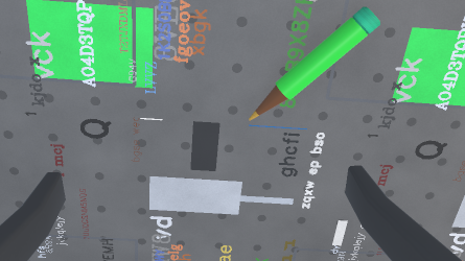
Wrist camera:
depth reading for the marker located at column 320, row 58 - 0.225 meters
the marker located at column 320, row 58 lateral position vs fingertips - 0.062 meters right
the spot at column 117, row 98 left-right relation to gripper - left
